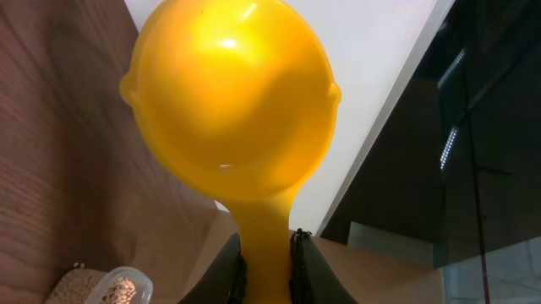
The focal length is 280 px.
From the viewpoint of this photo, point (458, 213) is 196.1 cm away.
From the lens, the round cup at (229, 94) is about 9.6 cm away.
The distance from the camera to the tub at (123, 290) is 41.0 cm.
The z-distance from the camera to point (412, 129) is 82.2 cm.
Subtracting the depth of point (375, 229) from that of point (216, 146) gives -84.3 cm.
